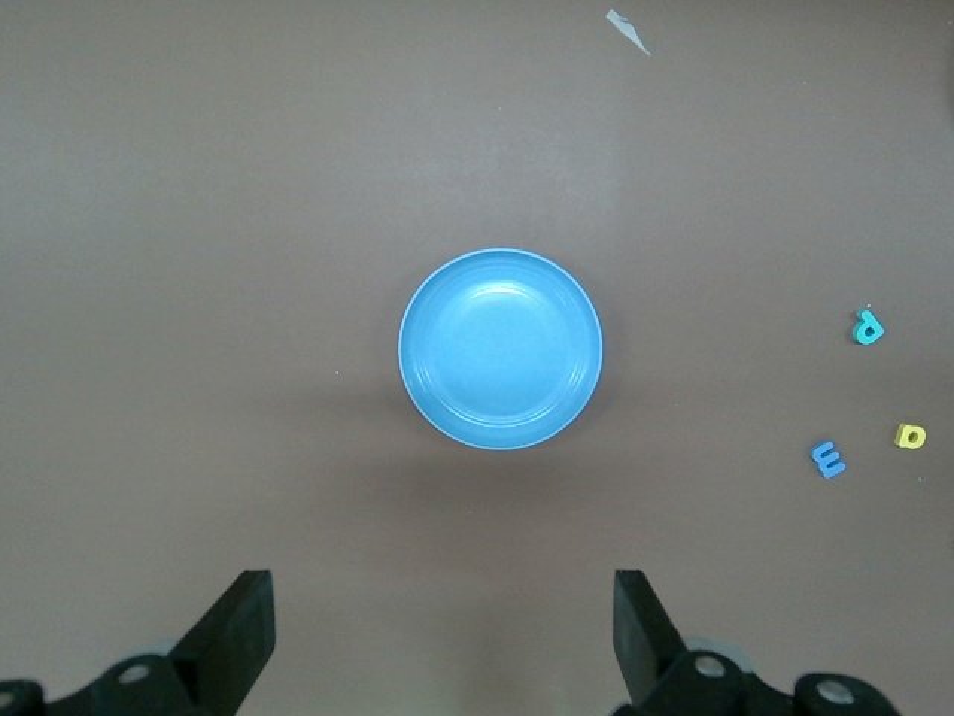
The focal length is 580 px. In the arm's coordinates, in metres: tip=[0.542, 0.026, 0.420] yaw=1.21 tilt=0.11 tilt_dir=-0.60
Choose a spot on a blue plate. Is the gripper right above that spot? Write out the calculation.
Blue plate: at (501, 339)
Spot straight below the gripper: (482, 345)
Gap right in the image ≈ 0.019 m
Gap up in the image ≈ 0.005 m
Image right, in the arm's axes = (cos(yaw), sin(yaw)) = (cos(1.21), sin(1.21)) = (0.353, 0.936)
Image up, in the arm's axes = (-sin(yaw), cos(yaw)) = (-0.936, 0.353)
Move = gap right × image right + gap up × image up = 0.019 × (0.353, 0.936) + 0.005 × (-0.936, 0.353) = (0.002, 0.020) m
Target = tip + move = (0.542, 0.026) + (0.002, 0.020) = (0.544, 0.046) m
Length of the move = √(0.002² + 0.020²) = 0.02010 m
Lined up (within 0.02 m)? 0.02010 ≥ 0.02, so no
